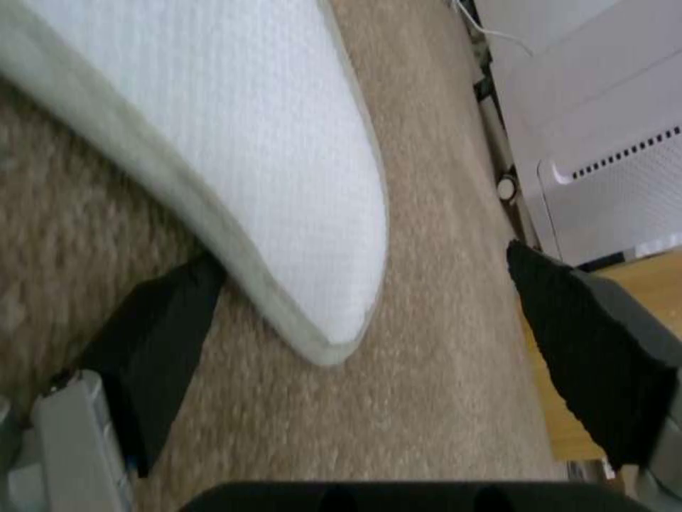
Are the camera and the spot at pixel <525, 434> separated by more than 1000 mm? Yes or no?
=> no
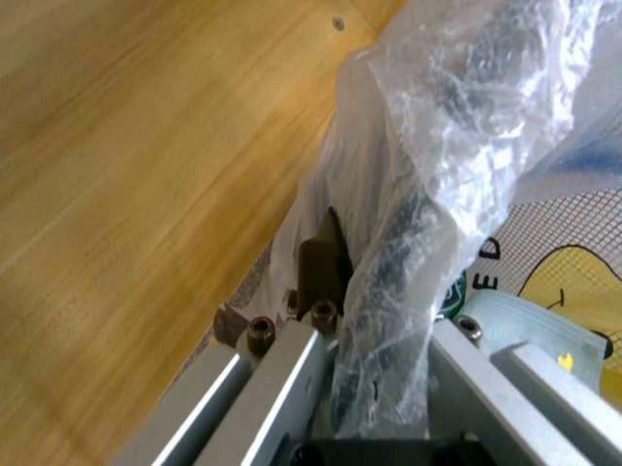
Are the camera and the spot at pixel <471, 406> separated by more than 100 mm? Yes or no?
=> no
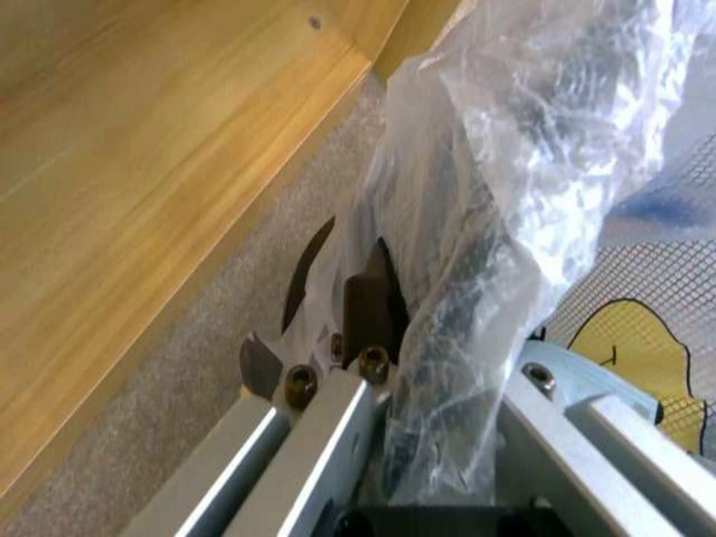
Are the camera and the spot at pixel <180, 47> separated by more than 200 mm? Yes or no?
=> yes
